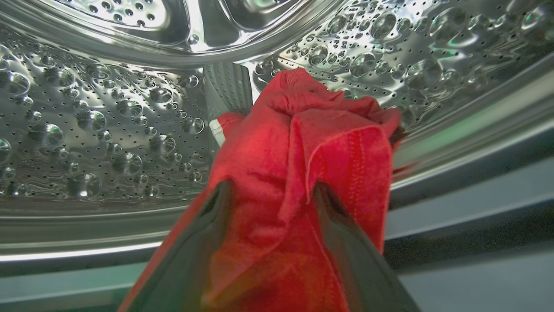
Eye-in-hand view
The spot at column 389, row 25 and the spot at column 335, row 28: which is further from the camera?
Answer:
That would be the spot at column 335, row 28.
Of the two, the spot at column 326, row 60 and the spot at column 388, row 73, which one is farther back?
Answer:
Probably the spot at column 326, row 60.
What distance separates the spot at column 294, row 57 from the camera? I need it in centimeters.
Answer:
Somewhere near 29.5 cm.
